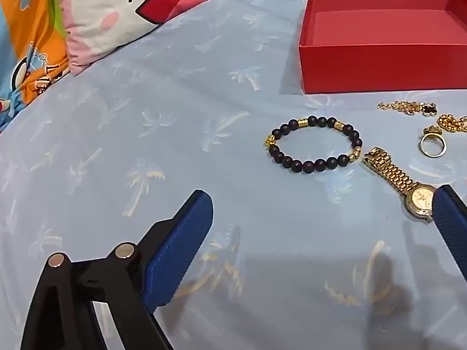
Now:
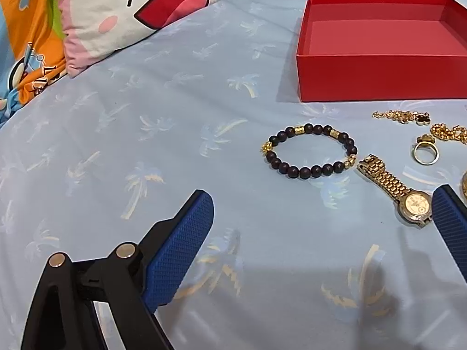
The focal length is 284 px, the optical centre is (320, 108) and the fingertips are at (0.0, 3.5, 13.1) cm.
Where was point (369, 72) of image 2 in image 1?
[374, 62]
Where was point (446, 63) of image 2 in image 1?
[452, 53]
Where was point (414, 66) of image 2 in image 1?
[421, 55]
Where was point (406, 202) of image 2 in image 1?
[413, 196]
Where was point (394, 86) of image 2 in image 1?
[399, 76]
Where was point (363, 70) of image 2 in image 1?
[368, 59]
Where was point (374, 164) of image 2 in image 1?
[379, 157]
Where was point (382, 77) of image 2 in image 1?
[388, 67]
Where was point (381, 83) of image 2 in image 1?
[386, 73]
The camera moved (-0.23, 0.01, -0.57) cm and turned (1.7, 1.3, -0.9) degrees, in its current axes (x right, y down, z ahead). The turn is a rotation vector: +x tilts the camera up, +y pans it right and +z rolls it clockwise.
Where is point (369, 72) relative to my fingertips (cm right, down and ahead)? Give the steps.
Same point in image 1: (374, 62)
Lens distortion: small
Corrected for the turn = (374, 62) rotated by (-1.7, -1.3, 0.9) degrees = (368, 72)
Shift in x = 368 - 369 = -1 px, too small to triangulate
Depth ~ 25.1 cm
Right of the camera = (x - centre x) * depth / focal length = (369 - 320) * 25.1 / 284 = 4.3 cm
Down from the camera = (y - centre y) * depth / focal length = (72 - 108) * 25.1 / 284 = -3.2 cm
From the fingertips = (right, down, depth) - fingertips = (4.3, -3.2, 25.1) - (0.0, 3.5, 13.1) = (4.3, -6.7, 12.0) cm
Would the fingertips close on that exact spot? no
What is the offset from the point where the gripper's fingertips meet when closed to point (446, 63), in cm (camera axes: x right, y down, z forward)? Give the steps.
Same point in image 1: (452, 53)
Lens distortion: too large to triangulate
Depth ~ 24.3 cm
Right of the camera ~ 11.7 cm
Down from the camera ~ -4.1 cm
From the fingertips = (right, down, depth) - fingertips = (11.7, -4.1, 24.3) - (0.0, 3.5, 13.1) = (11.7, -7.6, 11.2) cm
Would the fingertips close on that exact spot? no
